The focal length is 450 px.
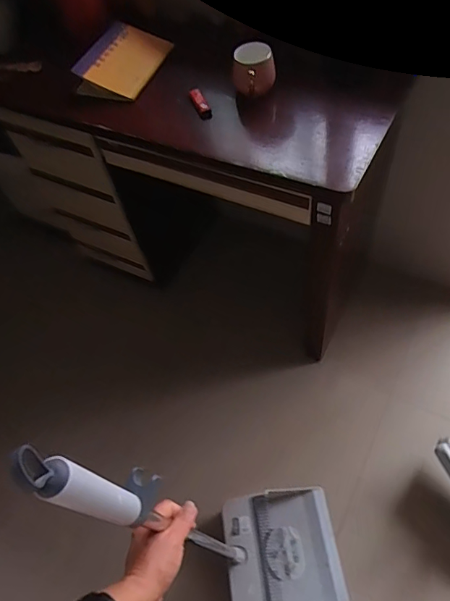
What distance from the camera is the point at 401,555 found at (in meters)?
1.05

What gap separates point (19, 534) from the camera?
145.3 cm

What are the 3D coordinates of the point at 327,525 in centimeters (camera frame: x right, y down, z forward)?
(25.0, 54.8, 109.5)

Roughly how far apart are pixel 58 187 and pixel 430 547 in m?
1.33

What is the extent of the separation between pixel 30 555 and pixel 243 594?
2.859 feet

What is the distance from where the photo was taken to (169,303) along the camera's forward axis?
150.7 cm

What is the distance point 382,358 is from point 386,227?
39.1cm

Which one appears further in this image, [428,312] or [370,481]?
[428,312]

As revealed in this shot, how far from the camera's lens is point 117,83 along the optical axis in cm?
93.0

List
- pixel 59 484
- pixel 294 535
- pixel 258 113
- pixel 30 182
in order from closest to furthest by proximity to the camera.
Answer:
pixel 59 484
pixel 258 113
pixel 294 535
pixel 30 182

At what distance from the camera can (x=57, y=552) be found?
4.974ft

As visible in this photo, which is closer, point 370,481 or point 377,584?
point 377,584

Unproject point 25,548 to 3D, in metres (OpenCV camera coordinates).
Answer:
(-0.652, 0.811, 1.469)

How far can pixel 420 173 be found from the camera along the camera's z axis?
4.136ft

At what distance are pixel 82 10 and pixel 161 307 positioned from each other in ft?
2.79

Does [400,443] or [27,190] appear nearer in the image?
[400,443]

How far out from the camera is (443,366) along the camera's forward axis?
1.31 m

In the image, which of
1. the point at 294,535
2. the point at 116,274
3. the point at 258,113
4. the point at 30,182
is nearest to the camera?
the point at 258,113

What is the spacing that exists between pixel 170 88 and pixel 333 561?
1.15 m

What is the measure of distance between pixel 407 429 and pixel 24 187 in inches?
50.27

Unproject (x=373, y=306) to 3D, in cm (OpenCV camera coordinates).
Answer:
(46.9, 1.9, 141.6)

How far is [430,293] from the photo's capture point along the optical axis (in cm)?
136.1

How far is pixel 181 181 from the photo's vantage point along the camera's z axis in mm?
1123
